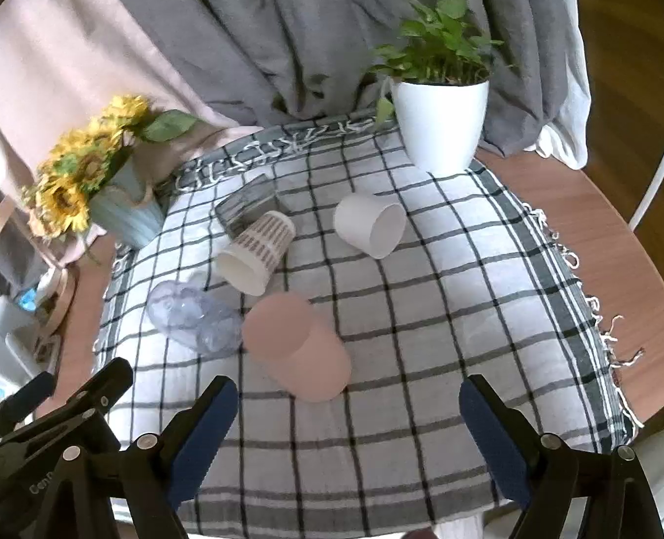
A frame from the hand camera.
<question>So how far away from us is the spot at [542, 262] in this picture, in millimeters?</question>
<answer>304 millimeters.</answer>
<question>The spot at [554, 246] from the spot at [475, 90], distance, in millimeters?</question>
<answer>223 millimeters.</answer>
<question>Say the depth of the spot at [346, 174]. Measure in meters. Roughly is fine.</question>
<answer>0.47 meters.</answer>
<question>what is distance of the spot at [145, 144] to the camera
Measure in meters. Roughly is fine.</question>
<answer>0.48 meters.</answer>
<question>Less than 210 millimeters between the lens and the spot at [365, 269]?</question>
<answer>No.</answer>
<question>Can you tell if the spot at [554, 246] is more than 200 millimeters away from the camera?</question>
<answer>Yes.</answer>
